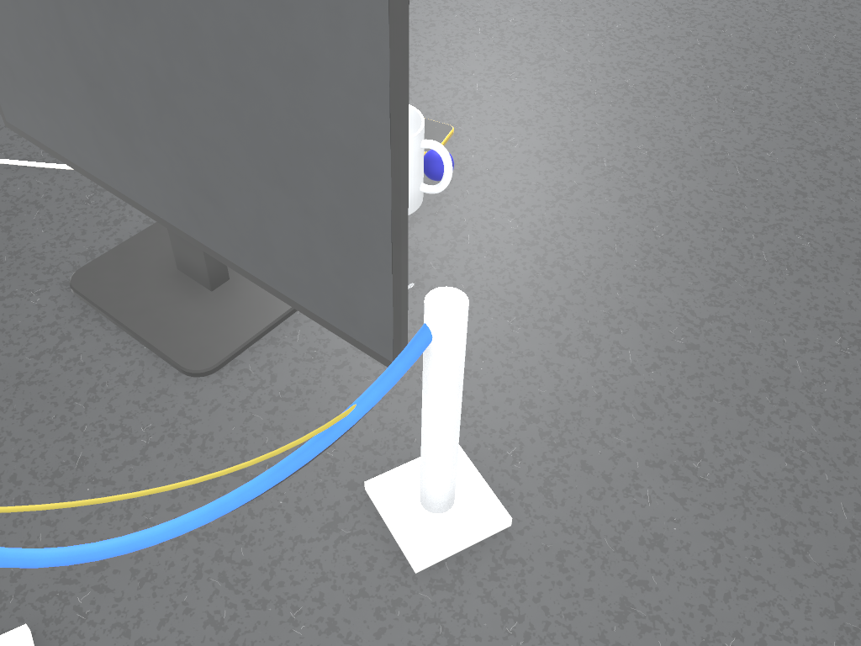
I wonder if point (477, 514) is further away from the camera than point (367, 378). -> No.
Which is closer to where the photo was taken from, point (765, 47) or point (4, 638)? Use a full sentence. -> Point (765, 47) and point (4, 638) differ in depth, and the closer of them is point (4, 638).
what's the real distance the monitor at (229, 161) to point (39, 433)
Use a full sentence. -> In the real scene, the monitor at (229, 161) and point (39, 433) are separated by 30.7 cm, point to point.
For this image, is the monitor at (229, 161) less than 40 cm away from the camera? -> No.
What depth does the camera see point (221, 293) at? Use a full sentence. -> In this image, the depth of point (221, 293) is roughly 91.6 cm.
